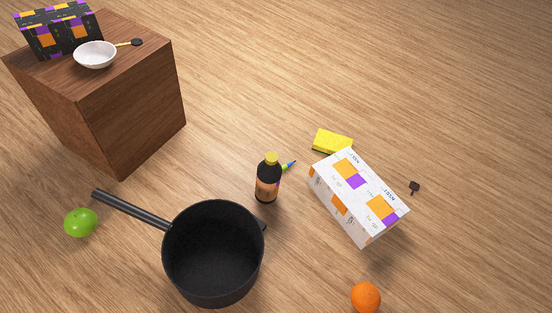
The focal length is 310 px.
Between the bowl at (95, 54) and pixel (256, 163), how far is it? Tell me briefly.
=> 45.9 cm
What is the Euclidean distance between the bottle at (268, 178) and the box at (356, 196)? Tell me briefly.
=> Estimated: 22.1 cm.
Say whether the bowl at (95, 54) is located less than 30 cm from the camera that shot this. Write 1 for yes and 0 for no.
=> 0
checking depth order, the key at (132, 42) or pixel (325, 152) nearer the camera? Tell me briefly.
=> The key at (132, 42), it seems.
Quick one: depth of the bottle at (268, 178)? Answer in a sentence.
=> The camera is 70.7 cm from the bottle at (268, 178).
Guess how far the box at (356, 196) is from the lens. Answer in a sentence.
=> It's about 75.0 cm away.
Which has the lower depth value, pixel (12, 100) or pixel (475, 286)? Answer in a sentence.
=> It looks like pixel (475, 286) is nearer.
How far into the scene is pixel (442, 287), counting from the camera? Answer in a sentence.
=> Its depth is about 72.1 cm.
